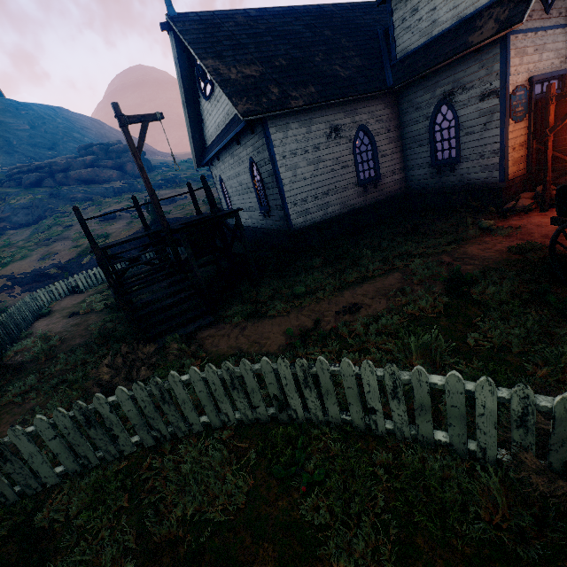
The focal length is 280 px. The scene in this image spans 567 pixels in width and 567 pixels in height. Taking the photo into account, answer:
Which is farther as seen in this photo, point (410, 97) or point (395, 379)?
point (410, 97)

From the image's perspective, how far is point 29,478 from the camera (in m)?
3.66

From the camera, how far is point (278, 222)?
1159cm

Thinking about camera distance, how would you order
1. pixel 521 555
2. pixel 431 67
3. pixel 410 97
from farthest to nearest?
pixel 410 97
pixel 431 67
pixel 521 555

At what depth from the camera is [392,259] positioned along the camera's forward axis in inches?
323

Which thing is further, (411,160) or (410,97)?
(411,160)

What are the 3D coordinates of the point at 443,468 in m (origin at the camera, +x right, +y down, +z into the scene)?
(1.54, 1.78, 2.73)

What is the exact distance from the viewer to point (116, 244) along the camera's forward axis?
7957 millimetres

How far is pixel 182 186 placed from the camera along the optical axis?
3788 centimetres

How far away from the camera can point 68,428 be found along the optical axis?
11.9 feet

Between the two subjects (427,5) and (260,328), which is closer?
(260,328)

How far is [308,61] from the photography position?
36.2 feet

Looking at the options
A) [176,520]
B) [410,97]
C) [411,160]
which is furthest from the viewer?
[411,160]

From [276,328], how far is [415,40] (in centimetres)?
1146

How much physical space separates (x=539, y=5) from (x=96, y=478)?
15.2m

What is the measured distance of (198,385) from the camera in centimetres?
371

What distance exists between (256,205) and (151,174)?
40.0 meters

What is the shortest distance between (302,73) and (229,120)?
3.61 metres

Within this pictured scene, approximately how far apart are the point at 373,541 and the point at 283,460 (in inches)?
46.0

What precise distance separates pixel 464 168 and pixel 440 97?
2.62 meters

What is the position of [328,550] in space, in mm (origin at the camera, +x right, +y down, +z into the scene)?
(370, 2212, 2348)

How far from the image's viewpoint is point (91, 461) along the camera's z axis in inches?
151

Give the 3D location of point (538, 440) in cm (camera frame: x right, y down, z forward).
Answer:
(247, 153, 275)
